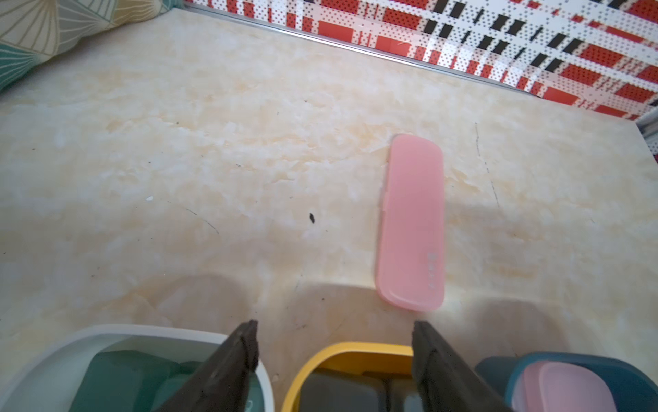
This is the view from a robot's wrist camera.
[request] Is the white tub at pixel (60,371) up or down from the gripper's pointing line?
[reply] down
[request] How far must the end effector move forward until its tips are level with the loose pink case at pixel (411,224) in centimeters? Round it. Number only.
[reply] 17
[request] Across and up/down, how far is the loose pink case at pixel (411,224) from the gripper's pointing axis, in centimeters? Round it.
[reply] right by 10 and down by 6
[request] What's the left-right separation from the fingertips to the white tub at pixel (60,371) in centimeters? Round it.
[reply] left by 18
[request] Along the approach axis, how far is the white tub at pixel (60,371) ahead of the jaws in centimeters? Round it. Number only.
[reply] 3
